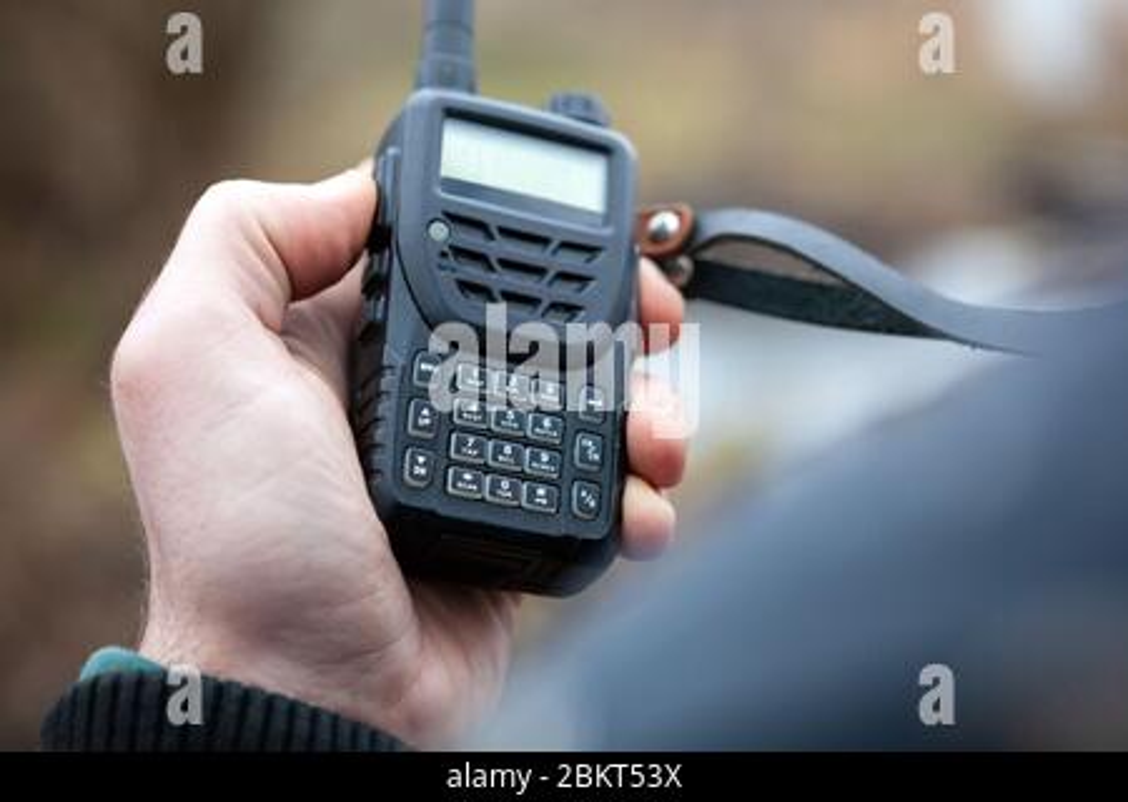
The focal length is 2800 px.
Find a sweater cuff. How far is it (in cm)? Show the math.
Position in the image: (216, 728)
Opposite edges: (51, 710), (404, 745)
Size in the image = √((404 − 51)² + (745 − 710)²) = 355 px
Physical size ≈ 7.3 cm
Depth = focal length × physical size / size in the image = 2800 × 7.3 / 355 = 57.6 cm
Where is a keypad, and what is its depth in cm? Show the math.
Position in the image: (507, 439)
Opposite edges: (407, 409), (605, 467)
Size in the image = √((605 − 407)² + (467 − 409)²) = 206 px
Physical size ≈ 4.6 cm
Depth = focal length × physical size / size in the image = 2800 × 4.6 / 206 = 62.5 cm
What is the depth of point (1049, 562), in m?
0.560
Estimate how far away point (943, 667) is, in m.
0.566
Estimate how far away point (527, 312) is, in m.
0.638
